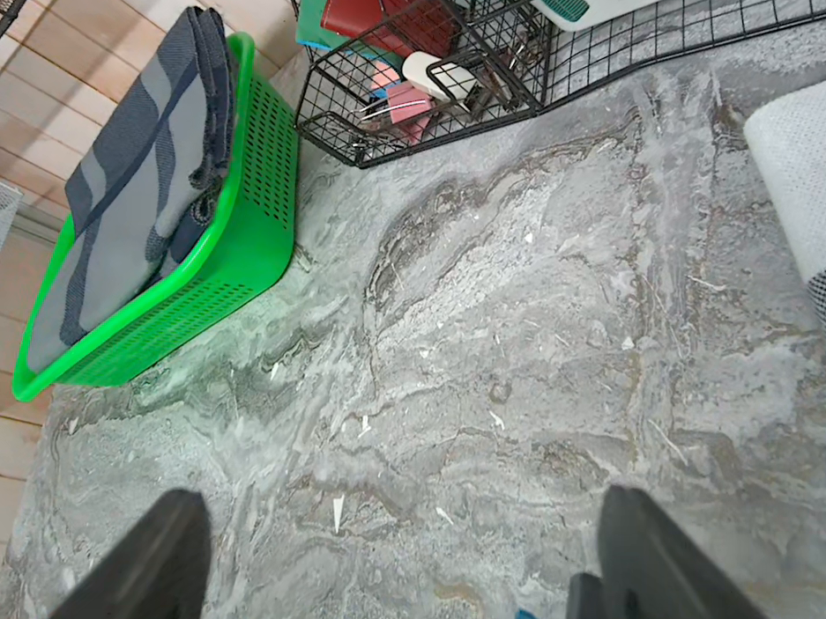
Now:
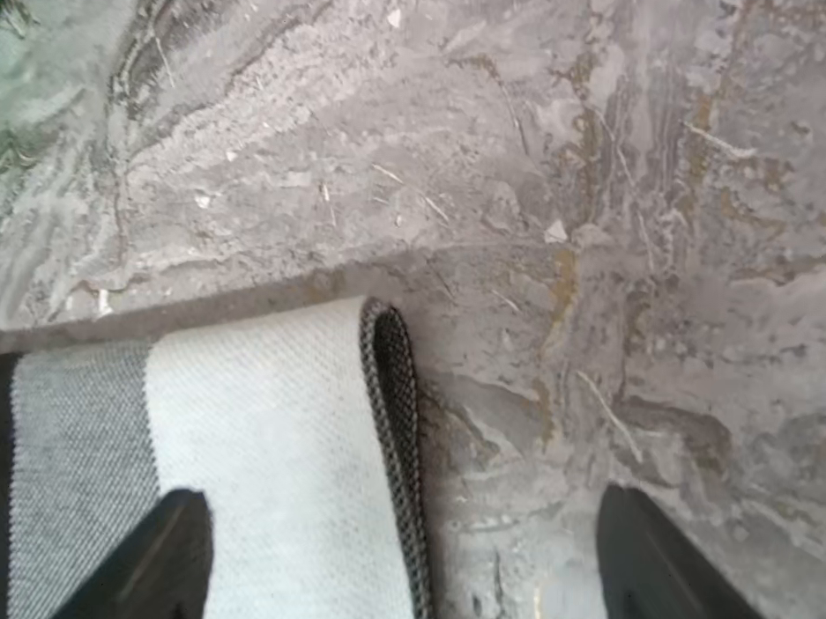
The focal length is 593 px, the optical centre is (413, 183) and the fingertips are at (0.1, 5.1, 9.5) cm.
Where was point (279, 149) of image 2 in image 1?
[468, 317]
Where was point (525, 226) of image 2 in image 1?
[611, 342]
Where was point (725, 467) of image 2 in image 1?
[732, 460]
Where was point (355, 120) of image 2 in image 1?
[511, 296]
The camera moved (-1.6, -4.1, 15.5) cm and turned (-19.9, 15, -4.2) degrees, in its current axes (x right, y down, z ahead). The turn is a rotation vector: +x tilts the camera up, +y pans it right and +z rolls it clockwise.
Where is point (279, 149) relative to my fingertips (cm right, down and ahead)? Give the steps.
Match in image 1: (468, 317)
Lens distortion: small, but non-square pixels can throw off triangulation
Estimated depth: about 21.5 cm
Right of the camera = (x - centre x) * depth / focal length = (279 - 413) * 21.5 / 593 = -4.9 cm
Down from the camera = (y - centre y) * depth / focal length = (149 - 183) * 21.5 / 593 = -1.2 cm
From the fingertips = (right, down, depth) - fingertips = (-4.9, -1.2, 21.5) - (0.1, 5.1, 9.5) = (-5.0, -6.3, 12.0) cm
Between the fingers? no
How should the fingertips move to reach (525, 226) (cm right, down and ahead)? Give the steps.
Match in image 1: (611, 342)
Lens distortion: small, but non-square pixels can throw off triangulation
Estimated depth: about 16.8 cm
Right of the camera = (x - centre x) * depth / focal length = (525 - 413) * 16.8 / 593 = 3.2 cm
Down from the camera = (y - centre y) * depth / focal length = (226 - 183) * 16.8 / 593 = 1.2 cm
From the fingertips = (right, down, depth) - fingertips = (3.2, 1.2, 16.8) - (0.1, 5.1, 9.5) = (3.1, -3.9, 7.3) cm
Between the fingers? no
